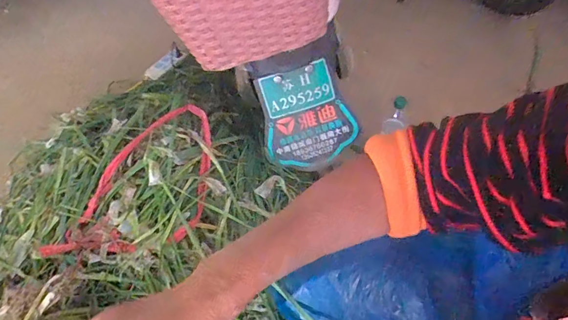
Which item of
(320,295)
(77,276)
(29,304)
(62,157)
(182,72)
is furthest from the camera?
(182,72)

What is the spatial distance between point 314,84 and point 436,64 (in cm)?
41.6

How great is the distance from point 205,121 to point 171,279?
12.96 inches

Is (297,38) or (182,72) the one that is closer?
(297,38)

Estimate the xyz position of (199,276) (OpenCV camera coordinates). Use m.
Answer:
(-0.059, 0.082, 0.257)

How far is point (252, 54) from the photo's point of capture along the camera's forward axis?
585 millimetres

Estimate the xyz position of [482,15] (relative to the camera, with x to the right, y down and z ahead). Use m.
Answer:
(0.441, -0.320, 0.816)

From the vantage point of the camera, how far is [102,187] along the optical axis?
28.56 inches

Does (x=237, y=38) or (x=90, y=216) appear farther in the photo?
(x=90, y=216)

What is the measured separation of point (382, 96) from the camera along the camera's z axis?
108.1 cm

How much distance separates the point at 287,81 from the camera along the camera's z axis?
77.9 centimetres

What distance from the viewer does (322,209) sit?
0.297 metres

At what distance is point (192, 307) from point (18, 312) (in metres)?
0.437

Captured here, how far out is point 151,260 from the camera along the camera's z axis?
68.4 centimetres

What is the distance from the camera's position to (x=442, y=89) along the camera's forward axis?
3.589ft

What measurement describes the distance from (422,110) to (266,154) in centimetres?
42.8

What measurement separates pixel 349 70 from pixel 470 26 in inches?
11.16

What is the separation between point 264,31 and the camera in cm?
54.3

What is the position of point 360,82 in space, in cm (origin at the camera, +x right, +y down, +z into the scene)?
(21.0, -21.0, 100.5)

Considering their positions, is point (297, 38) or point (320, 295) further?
point (297, 38)

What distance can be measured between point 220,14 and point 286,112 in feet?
1.082

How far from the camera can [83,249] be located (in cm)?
68.6

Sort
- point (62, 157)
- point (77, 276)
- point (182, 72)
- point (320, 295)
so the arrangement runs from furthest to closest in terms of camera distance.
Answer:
point (182, 72) → point (62, 157) → point (77, 276) → point (320, 295)
